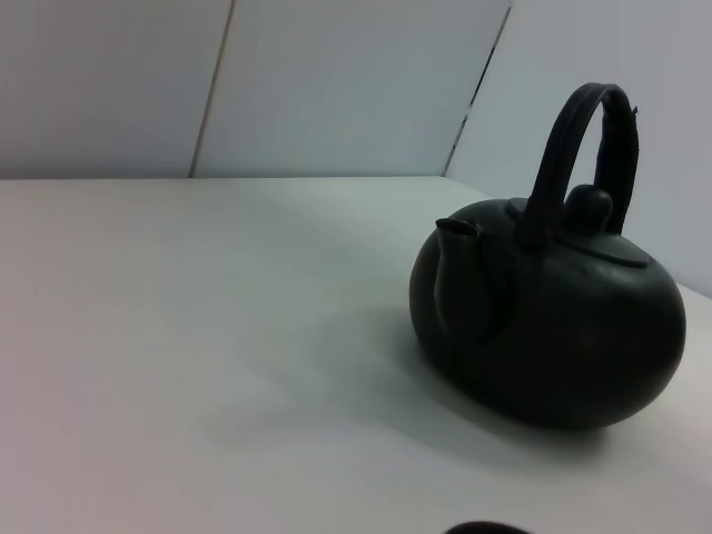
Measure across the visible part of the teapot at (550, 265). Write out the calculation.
Physical span ≈ 11.0 cm
Opposite edges: (409, 300), (635, 245)
Span in the image = sqrt((635 - 409)^2 + (300 - 245)^2) = 233 px
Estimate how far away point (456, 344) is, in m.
0.308
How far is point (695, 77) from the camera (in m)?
0.671
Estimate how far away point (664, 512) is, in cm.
29.4
